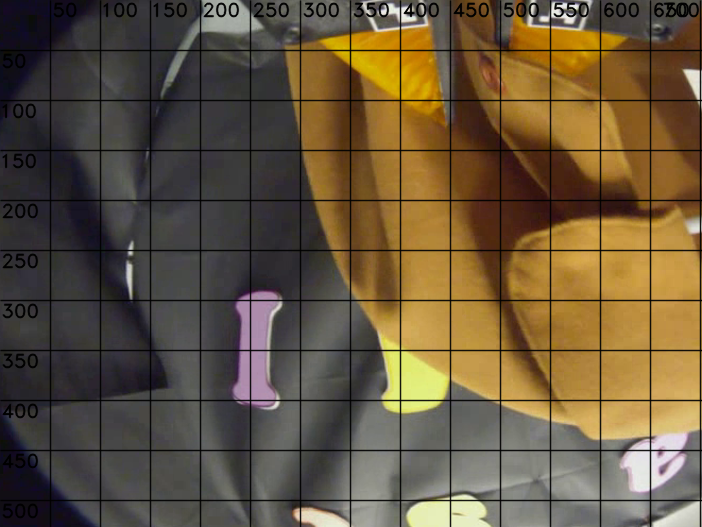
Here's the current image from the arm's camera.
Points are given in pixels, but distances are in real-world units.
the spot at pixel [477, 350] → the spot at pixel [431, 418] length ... 595 mm
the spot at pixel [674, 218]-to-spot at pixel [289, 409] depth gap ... 613 mm
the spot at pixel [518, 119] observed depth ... 101 mm
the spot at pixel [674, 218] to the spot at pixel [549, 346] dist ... 65 mm
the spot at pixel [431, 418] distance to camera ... 613 mm
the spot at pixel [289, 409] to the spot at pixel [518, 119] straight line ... 740 mm
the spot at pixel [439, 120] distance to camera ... 124 mm
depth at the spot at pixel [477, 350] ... 118 mm
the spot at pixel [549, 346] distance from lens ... 97 mm
